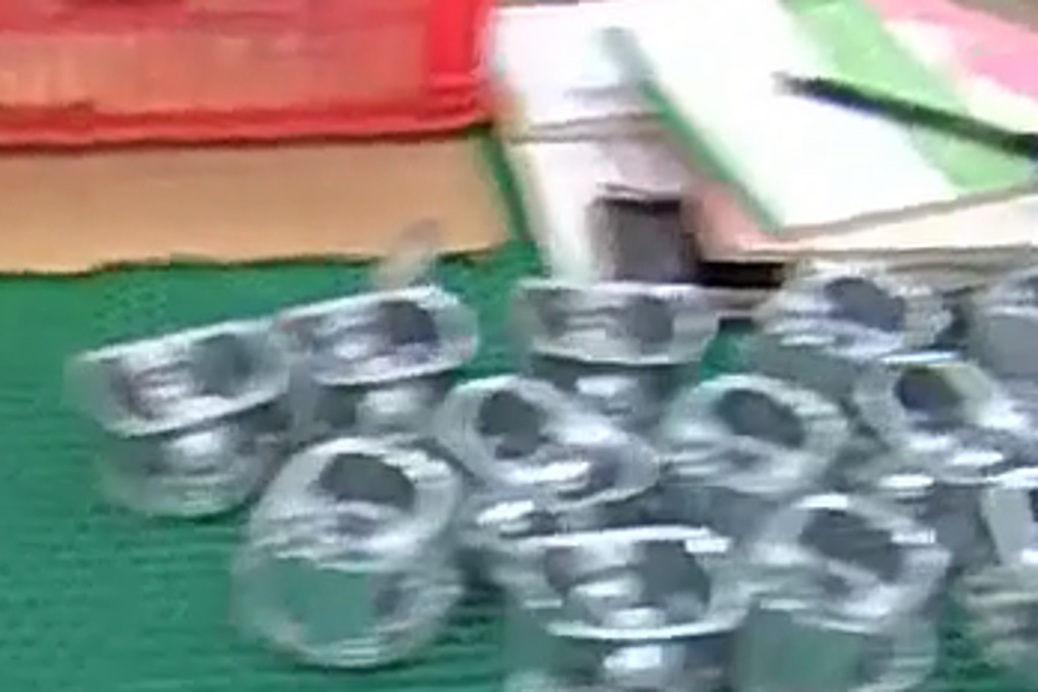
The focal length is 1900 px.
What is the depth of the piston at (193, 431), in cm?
75.3
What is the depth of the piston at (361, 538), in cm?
69.6
